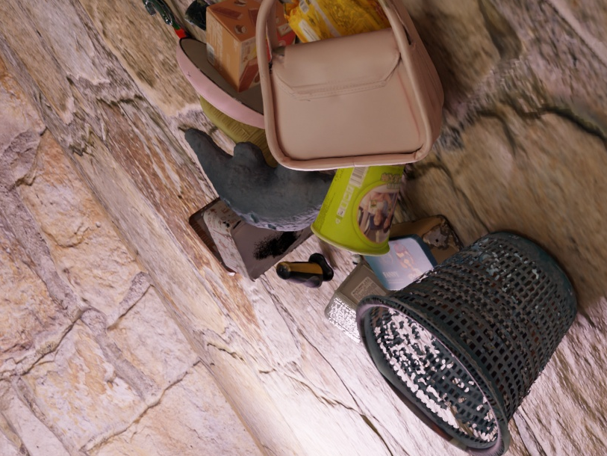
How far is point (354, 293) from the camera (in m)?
1.10
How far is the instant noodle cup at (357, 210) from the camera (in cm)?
91.0
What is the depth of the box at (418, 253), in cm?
98.3
